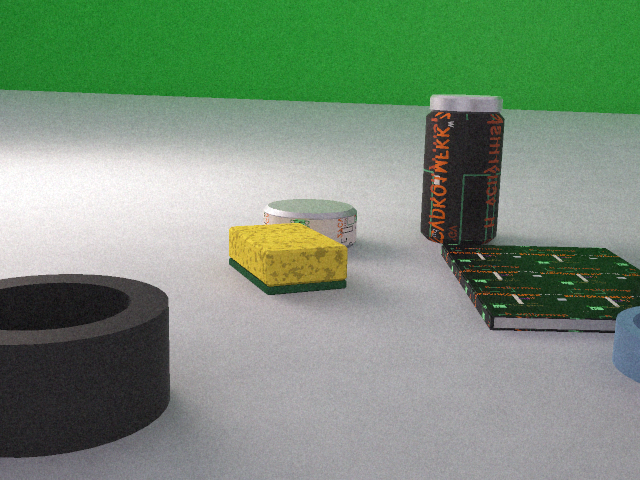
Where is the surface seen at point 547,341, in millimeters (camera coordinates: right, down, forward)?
(137, 61, 484)

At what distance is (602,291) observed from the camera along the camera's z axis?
56.4cm

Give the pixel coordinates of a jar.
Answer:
(462, 169)

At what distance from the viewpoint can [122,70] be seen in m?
4.150

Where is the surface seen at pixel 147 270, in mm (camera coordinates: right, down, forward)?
(-134, 24, 627)

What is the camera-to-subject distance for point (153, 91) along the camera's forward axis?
4.116 m

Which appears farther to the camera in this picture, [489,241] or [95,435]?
[489,241]

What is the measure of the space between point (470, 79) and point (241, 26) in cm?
113.7

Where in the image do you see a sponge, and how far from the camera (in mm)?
(287, 258), 566 mm

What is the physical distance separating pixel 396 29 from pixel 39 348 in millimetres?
3520

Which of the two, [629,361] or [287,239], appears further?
[287,239]

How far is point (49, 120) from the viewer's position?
2.195m

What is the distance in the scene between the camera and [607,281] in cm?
59.2

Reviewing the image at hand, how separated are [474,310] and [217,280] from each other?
0.627ft

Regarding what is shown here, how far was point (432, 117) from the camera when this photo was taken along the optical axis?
0.735m

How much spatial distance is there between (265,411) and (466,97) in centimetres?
42.7

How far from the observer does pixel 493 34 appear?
3.532 metres

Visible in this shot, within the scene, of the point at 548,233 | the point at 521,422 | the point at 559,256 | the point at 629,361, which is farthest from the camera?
the point at 548,233

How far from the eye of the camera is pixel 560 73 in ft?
11.399
